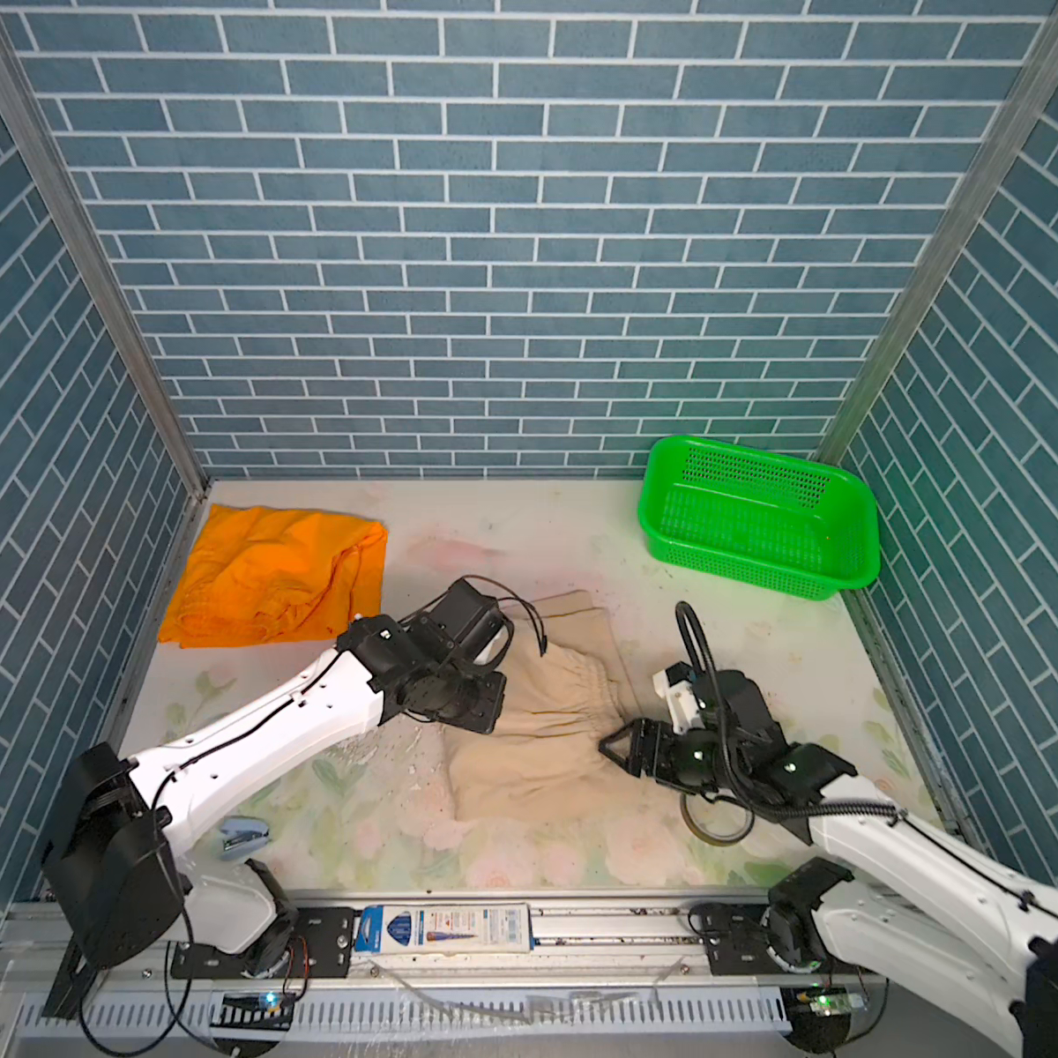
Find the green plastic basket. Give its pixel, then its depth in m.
(778, 524), 1.180 m
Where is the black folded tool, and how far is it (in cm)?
(71, 987), 70.4 cm
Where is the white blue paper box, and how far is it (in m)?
(380, 928), 0.753 m
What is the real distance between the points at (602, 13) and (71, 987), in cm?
122.3
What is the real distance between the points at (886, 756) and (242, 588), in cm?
98.5
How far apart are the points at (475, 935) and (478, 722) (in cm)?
26.8
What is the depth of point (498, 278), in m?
0.97
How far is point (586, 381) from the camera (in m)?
1.11
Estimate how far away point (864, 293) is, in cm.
99.4
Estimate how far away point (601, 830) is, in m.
0.84
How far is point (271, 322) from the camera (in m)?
1.03
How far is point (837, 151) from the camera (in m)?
0.84
